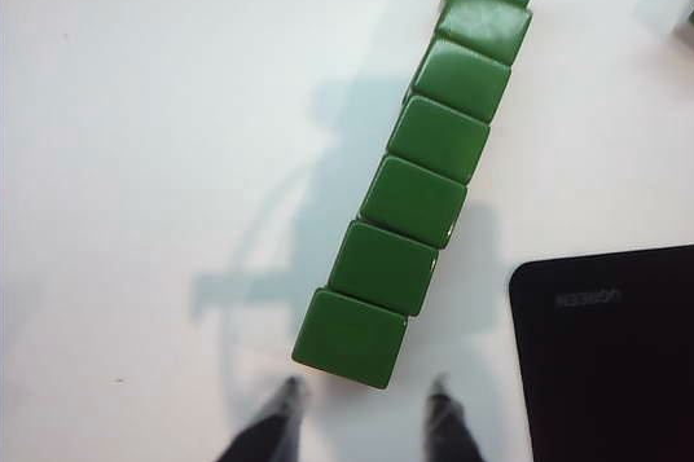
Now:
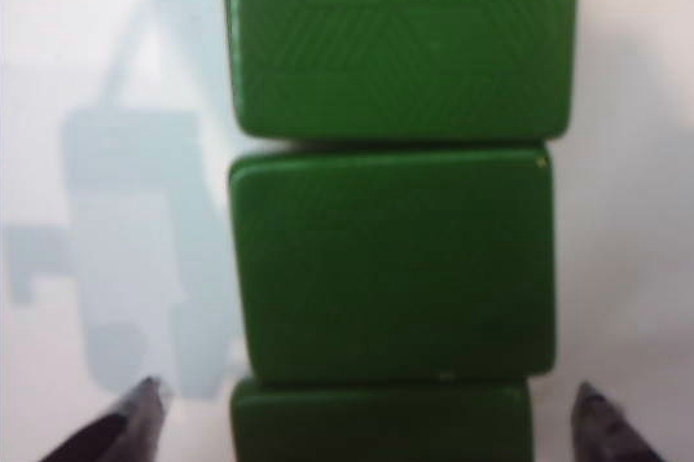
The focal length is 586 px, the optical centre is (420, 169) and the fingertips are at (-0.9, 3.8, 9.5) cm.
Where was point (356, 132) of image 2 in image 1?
[392, 223]
